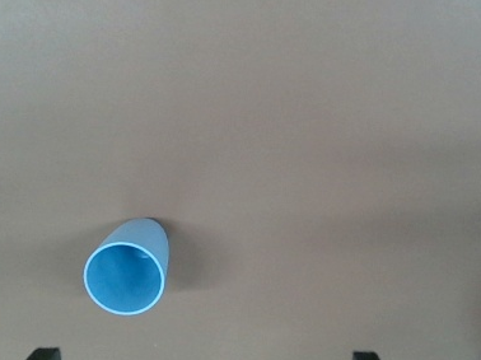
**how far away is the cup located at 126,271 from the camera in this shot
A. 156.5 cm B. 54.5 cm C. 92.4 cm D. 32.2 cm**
B

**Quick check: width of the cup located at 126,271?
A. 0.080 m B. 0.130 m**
A

